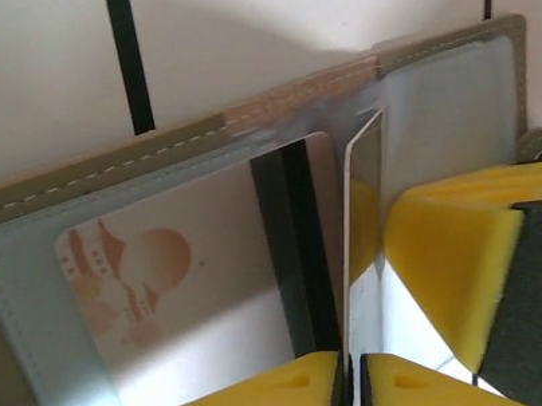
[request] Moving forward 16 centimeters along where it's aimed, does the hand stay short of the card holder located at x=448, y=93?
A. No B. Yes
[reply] A
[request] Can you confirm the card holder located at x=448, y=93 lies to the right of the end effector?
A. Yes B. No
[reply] A
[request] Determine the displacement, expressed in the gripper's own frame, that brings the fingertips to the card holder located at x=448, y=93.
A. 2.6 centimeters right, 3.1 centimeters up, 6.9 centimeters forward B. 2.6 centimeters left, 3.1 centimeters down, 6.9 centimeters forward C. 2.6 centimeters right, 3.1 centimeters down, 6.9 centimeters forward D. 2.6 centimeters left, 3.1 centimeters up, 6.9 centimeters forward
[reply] A
